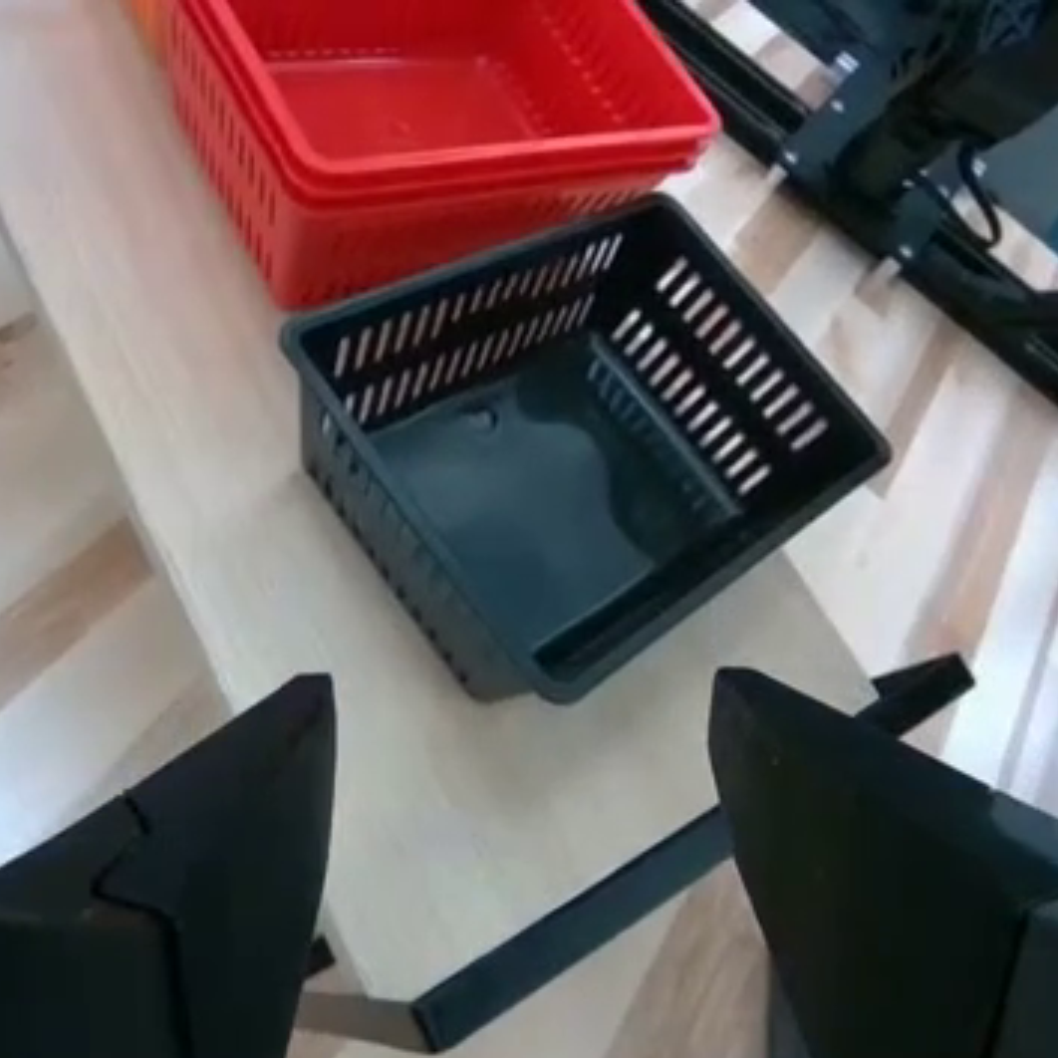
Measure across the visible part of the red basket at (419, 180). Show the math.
Real size ~ 15.6 cm
Opposite edges: (201, 153), (697, 153)
Apparent size = 697 - 201 = 496 px
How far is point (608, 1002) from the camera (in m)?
0.393
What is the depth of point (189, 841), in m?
0.067
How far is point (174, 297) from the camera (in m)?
0.292
